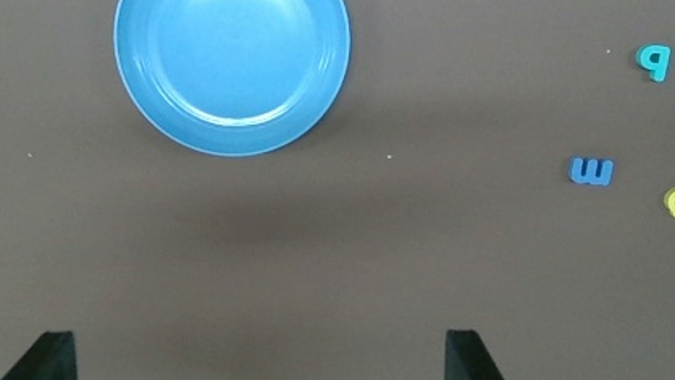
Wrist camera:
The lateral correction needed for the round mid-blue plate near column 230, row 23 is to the left.
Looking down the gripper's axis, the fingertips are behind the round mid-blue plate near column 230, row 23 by 15 in.
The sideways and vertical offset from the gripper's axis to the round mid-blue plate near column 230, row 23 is 2 in to the left and 4 in up.
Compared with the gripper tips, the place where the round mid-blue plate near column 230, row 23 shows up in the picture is higher.
